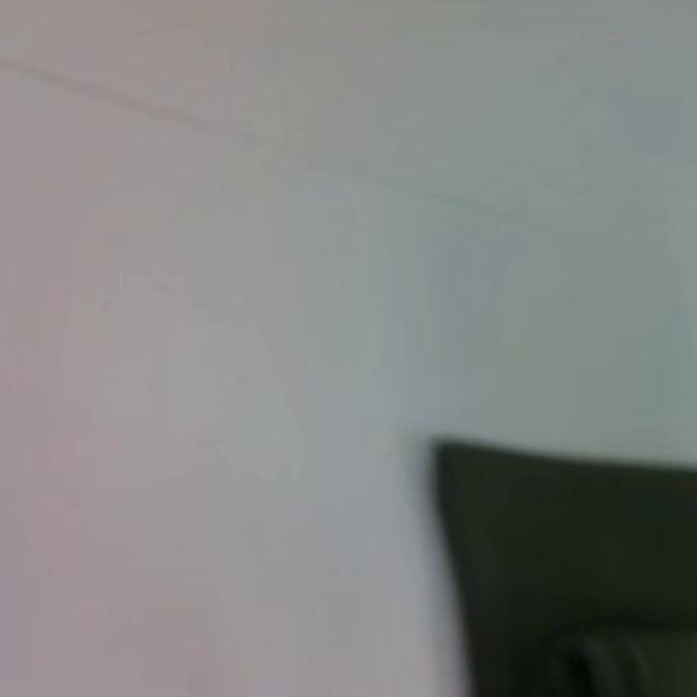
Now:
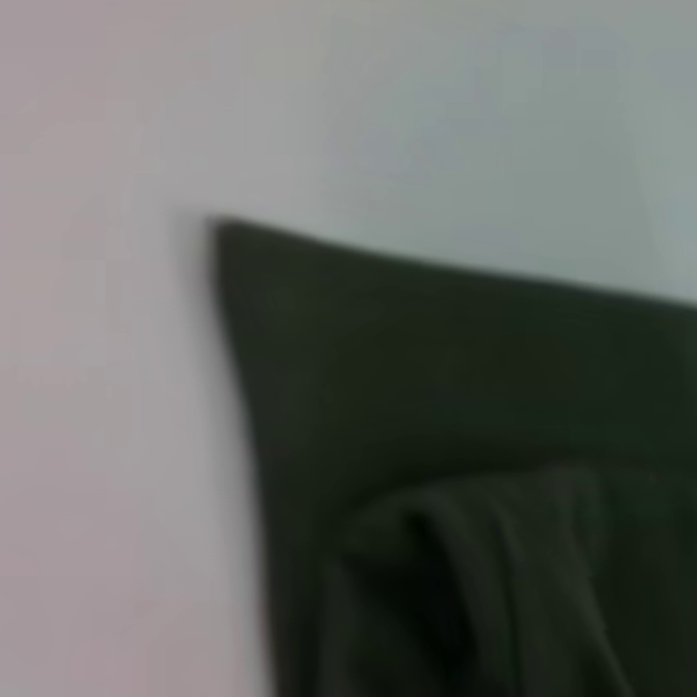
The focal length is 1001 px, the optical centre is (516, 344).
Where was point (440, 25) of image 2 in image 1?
[593, 246]
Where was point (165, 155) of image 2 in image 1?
[395, 381]
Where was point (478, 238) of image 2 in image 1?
[633, 432]
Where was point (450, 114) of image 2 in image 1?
[605, 323]
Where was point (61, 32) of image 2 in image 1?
[316, 285]
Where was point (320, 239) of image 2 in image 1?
[511, 443]
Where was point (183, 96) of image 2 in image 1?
[405, 329]
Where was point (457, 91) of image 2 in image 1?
[609, 302]
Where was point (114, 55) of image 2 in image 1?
[354, 300]
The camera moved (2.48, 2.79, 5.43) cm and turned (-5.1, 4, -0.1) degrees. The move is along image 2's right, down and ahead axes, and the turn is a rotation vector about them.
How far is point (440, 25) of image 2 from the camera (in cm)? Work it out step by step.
Same point in image 1: (593, 246)
Lens distortion: small
With the camera's turn undone = (593, 246) rotated by (5.1, -4, 0.1) degrees = (524, 155)
Shift in y = 155 - 25 = 130 px
Pixels from centre = 155 - 344 = -189 px
Depth = (focal length × move down - pixels from centre × move ahead) / shift = (1001 × 2.79 - (-189) × 5.43) / 130 = (2792.79 - (-1026.27)) / 130 = 3819.06 / 130 = 29.4 cm
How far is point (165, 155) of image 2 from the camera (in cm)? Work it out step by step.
Same point in image 1: (395, 381)
Lens distortion: small
With the camera's turn undone = (395, 381) rotated by (5.1, -4, 0.1) degrees = (323, 291)
Shift in x = 323 - 165 = 158 px
Pixels from centre = 323 - 516 = -193 px
Depth = (focal length × move right - pixels from centre × move ahead) / shift = (1001 × 2.48 - (-193) × 5.43) / 158 = (2482.48 - (-1047.99)) / 158 = 3530.47 / 158 = 22.3 cm
